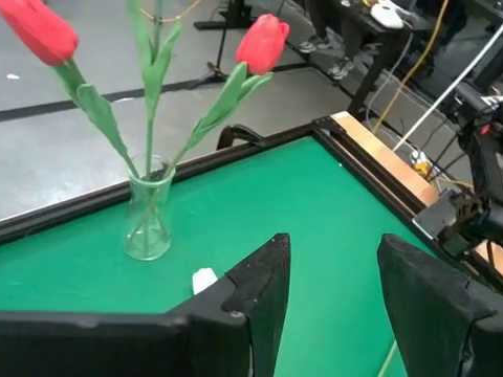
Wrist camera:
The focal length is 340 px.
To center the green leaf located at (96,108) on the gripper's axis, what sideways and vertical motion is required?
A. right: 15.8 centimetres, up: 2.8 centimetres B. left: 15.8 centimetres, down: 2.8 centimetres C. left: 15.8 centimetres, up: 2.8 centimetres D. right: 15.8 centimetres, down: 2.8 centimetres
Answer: C
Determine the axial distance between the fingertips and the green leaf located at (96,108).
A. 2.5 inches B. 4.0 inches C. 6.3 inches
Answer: C
